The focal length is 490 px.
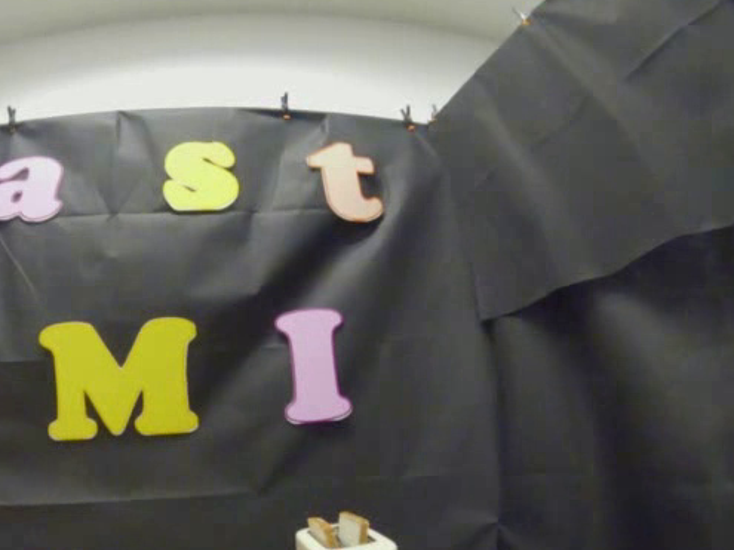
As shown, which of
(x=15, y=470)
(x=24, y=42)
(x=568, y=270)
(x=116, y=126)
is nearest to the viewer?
(x=15, y=470)

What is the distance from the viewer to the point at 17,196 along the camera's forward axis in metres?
0.959

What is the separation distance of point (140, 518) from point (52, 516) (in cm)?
20.5

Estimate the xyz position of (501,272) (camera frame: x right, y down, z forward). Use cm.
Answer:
(36.9, -2.4, 126.1)

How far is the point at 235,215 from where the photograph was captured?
3.966 ft

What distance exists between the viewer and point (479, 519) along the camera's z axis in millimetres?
1054

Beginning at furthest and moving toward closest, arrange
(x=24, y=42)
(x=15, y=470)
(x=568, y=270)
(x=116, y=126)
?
(x=24, y=42) > (x=116, y=126) > (x=568, y=270) > (x=15, y=470)

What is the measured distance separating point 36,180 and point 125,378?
65.2cm

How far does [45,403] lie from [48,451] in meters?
0.125

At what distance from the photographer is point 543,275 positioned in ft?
3.660

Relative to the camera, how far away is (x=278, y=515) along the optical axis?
3.069 ft

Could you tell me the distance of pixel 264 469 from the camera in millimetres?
969

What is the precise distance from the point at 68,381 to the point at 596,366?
1.162 m

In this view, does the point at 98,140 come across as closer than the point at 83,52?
Yes

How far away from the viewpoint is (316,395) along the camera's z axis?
1.083 m

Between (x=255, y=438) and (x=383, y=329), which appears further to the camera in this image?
(x=383, y=329)

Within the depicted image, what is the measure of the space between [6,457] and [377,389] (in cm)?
89.7

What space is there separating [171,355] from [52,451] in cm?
37.5

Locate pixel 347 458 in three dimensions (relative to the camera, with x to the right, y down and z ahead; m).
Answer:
(-0.028, 0.480, 1.046)

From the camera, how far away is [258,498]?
93.8 cm

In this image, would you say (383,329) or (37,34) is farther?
(37,34)

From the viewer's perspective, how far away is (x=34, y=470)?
0.755m

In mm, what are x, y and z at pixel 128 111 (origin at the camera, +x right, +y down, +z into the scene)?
(-661, -608, 1264)
